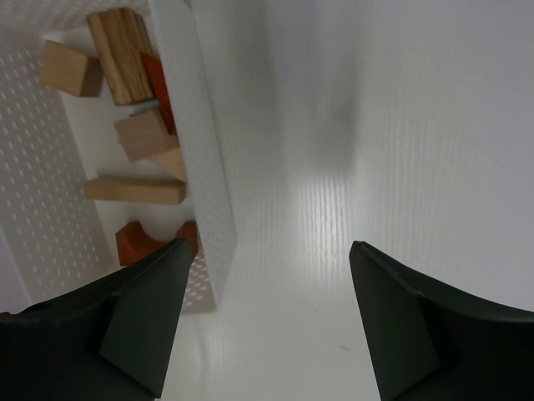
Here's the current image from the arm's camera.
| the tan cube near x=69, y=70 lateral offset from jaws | 13.9 centimetres left |
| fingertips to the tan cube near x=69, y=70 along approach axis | 14.0 centimetres |
